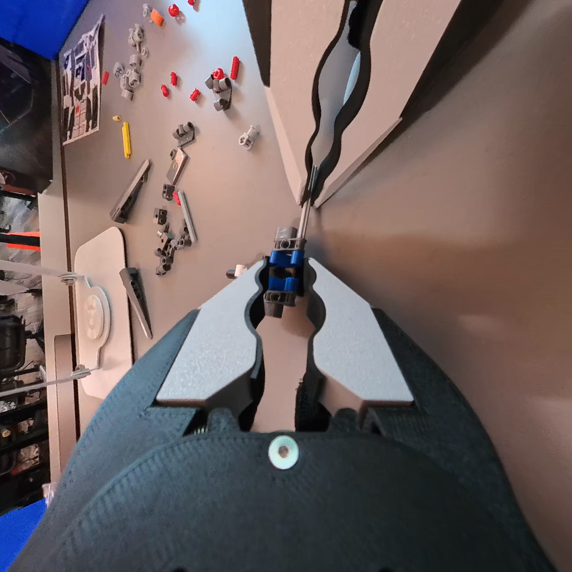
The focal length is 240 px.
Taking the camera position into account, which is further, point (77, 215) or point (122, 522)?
point (77, 215)

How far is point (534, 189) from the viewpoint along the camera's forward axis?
102 mm

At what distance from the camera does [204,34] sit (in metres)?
0.22

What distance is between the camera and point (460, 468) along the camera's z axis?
0.05 meters

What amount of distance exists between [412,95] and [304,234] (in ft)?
0.26

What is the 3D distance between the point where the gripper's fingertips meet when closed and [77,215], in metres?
0.42

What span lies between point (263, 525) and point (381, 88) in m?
0.14

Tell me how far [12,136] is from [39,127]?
0.05 m

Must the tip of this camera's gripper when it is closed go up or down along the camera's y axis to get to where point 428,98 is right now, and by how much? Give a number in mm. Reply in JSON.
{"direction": "up", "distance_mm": 81}

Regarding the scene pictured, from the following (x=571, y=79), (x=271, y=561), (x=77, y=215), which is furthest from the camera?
(x=77, y=215)

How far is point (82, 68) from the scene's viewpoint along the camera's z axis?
372 millimetres

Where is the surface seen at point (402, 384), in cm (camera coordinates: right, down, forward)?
(3.2, 2.7, 6.6)

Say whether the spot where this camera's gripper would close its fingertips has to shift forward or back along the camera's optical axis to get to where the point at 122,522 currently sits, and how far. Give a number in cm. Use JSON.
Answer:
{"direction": "back", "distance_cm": 11.1}

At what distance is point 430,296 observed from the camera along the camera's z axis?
0.405 ft

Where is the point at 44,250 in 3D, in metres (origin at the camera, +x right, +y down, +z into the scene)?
(-0.495, -0.073, 0.492)

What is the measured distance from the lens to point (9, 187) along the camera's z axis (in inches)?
109.85

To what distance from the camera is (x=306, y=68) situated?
0.308 feet

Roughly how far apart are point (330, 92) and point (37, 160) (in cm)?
57.7

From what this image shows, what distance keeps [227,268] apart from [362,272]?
0.374 feet

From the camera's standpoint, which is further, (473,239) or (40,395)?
(40,395)

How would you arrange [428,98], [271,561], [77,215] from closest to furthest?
[271,561], [428,98], [77,215]

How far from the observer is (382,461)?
4.8cm

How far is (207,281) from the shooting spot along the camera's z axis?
8.57 inches

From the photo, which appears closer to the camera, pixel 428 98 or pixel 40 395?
pixel 428 98

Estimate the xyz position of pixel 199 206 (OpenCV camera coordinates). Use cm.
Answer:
(-8.1, -7.4, 22.3)

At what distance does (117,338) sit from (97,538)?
1.074 ft

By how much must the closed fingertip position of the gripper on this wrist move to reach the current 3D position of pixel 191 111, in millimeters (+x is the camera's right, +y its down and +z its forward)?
(-90, -151, 77)
